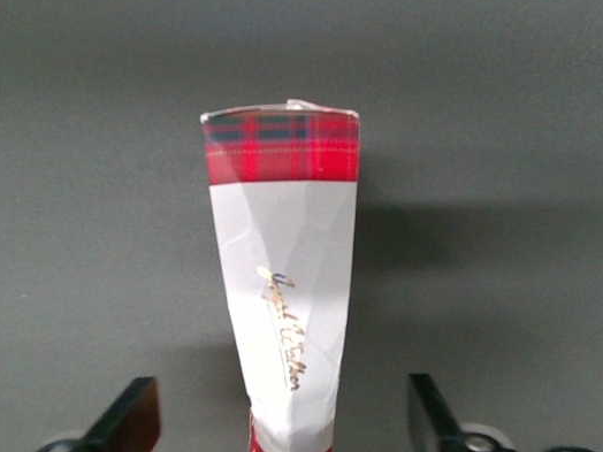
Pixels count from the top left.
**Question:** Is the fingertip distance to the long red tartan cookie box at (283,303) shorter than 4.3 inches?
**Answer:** yes

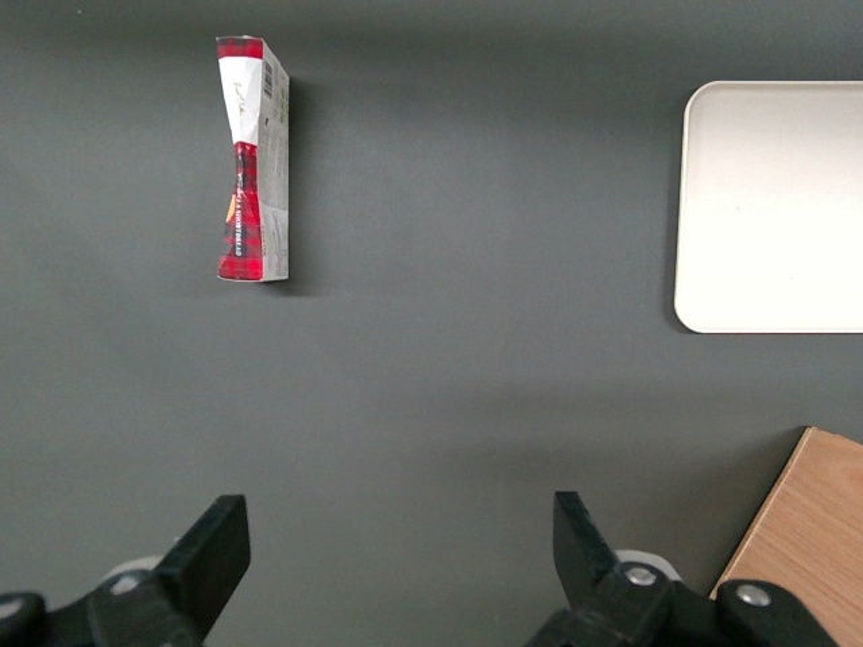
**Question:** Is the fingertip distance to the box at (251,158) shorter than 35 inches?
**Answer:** yes

